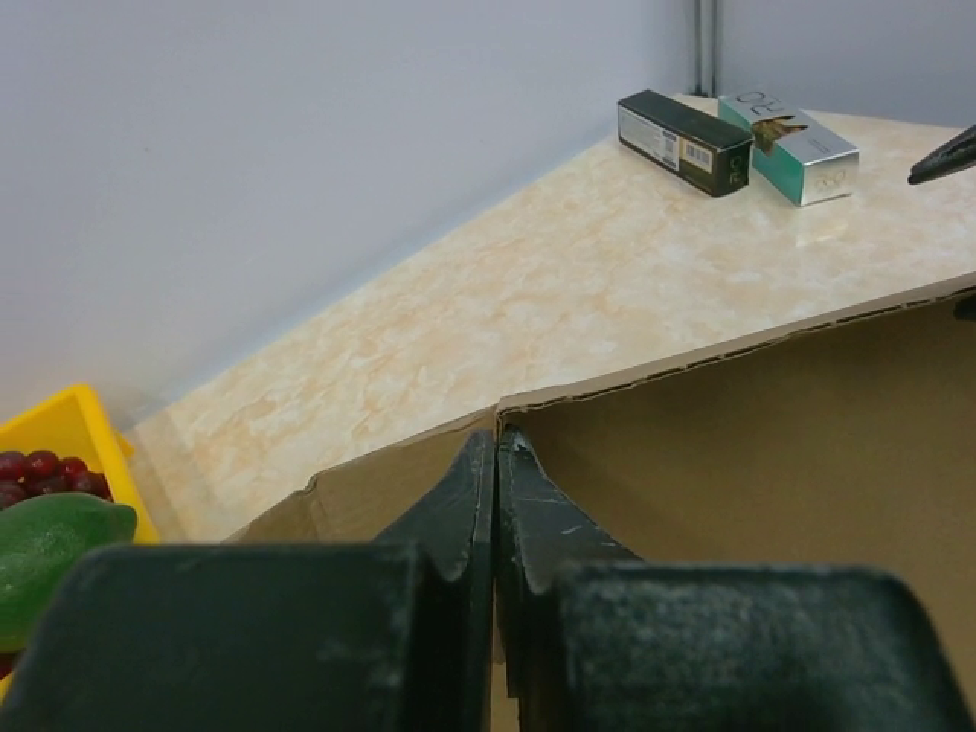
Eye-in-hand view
Which direction and how far sideways to align the fingertips with the cardboard at pixel (812, 441) in centimetres?
Answer:
11.4 cm right
Can you see if the yellow fruit tray at pixel (69, 423) is left of the fingertips?
Answer:
yes
